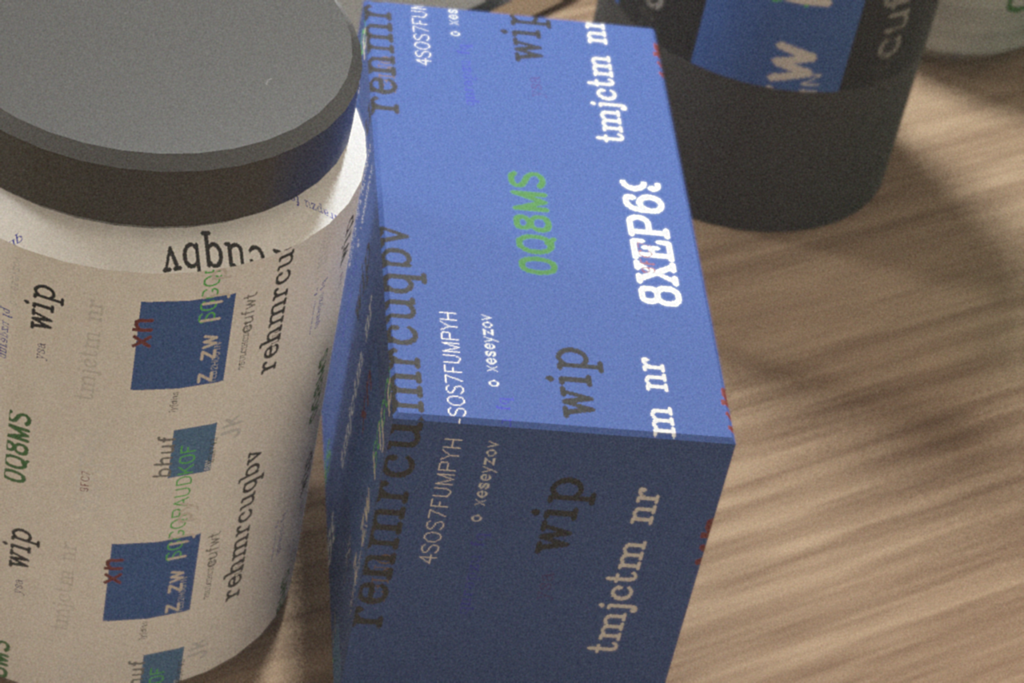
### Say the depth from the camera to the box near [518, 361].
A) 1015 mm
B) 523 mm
B) 523 mm

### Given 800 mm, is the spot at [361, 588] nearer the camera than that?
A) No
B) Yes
B) Yes

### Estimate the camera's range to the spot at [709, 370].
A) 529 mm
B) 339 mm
A) 529 mm

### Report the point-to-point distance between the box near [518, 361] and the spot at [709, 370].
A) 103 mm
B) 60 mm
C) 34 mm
C) 34 mm

